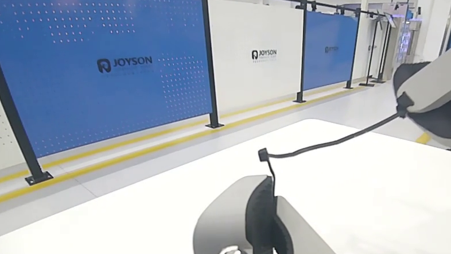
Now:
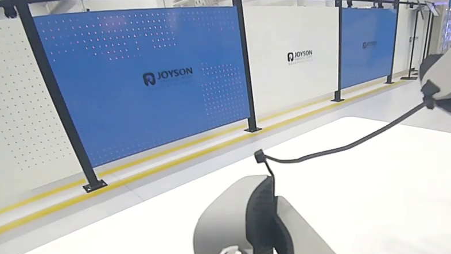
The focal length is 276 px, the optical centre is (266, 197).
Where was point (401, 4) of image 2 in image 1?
[362, 13]
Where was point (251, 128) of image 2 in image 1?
[212, 124]
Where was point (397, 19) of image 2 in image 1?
[358, 27]
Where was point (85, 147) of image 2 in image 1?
[28, 136]
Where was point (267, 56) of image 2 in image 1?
[231, 51]
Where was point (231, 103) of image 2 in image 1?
[192, 97]
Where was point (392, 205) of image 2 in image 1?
[350, 205]
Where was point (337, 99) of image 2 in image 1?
[299, 100]
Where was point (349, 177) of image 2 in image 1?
[311, 178]
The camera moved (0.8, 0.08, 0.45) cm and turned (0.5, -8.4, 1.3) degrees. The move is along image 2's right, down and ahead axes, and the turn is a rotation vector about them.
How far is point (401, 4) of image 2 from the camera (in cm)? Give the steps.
In image 1: (362, 13)
Lens distortion: too large to triangulate
Depth ≈ 361.6 cm
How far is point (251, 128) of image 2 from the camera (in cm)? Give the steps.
In image 1: (212, 124)
Lens distortion: small
Corrected for the turn = (212, 124) rotated by (-0.5, 8.4, -1.3) degrees = (252, 129)
Disparity in x = 252 − 251 = 1 px, too small to triangulate
Depth ≈ 256.0 cm
